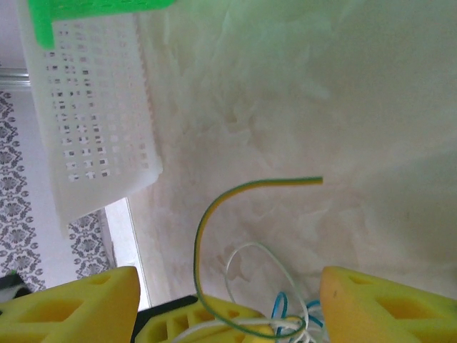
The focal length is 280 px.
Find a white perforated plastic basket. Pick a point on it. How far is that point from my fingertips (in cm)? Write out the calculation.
Where the fingertips would meet: at (230, 280), depth ≈ 9.3 cm
White perforated plastic basket: at (93, 106), depth ≈ 25.6 cm
Ahead = object depth - fingertip depth = 25.6 - 9.3 = 16.3 cm
Right of the fingertips ≈ -12.5 cm
Down from the fingertips ≈ -9.7 cm
Straight-line distance = sqrt(ahead^2 + right^2 + down^2) = sqrt(16.3^2 + (-12.5)^2 + (-9.7)^2) = 22.7 cm
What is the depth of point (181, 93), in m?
0.24
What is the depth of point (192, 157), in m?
0.24
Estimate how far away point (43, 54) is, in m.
0.23
